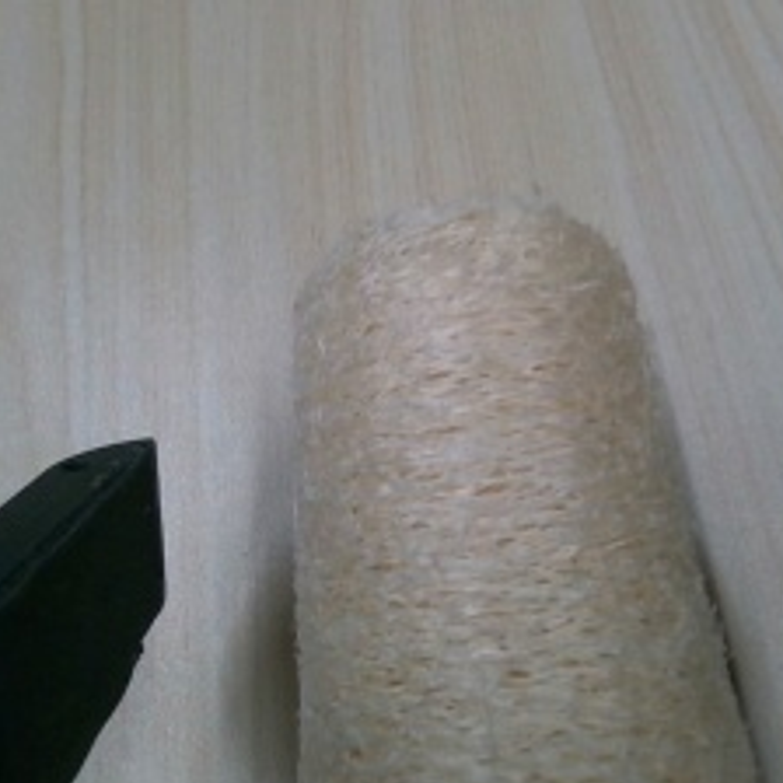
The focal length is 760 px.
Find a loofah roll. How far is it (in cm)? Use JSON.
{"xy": [519, 700], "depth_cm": 6.6}
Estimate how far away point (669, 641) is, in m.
0.071
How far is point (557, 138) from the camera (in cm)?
14.3
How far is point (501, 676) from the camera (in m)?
0.067
